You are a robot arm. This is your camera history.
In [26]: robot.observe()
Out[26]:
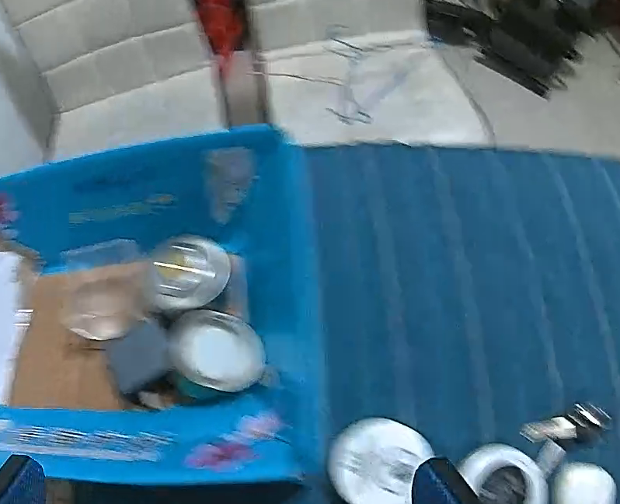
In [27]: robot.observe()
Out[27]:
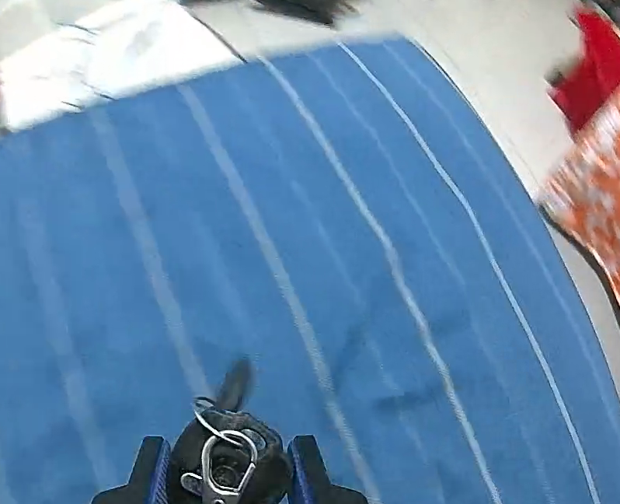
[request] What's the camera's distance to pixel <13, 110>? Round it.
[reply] 72 centimeters
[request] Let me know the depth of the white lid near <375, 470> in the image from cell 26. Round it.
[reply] 31 centimeters
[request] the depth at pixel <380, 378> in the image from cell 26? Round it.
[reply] 37 centimeters
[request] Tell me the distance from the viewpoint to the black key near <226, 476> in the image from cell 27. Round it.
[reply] 10 centimeters
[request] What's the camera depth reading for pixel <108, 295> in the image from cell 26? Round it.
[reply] 40 centimeters
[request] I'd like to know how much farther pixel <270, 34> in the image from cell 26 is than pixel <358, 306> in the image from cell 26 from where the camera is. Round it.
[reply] 55 centimeters
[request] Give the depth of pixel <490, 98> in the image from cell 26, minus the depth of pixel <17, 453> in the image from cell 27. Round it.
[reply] 123 centimeters
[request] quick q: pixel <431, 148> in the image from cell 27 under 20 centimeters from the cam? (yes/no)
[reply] no
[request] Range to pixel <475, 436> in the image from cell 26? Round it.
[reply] 35 centimeters
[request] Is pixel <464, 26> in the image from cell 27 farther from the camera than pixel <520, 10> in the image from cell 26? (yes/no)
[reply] yes
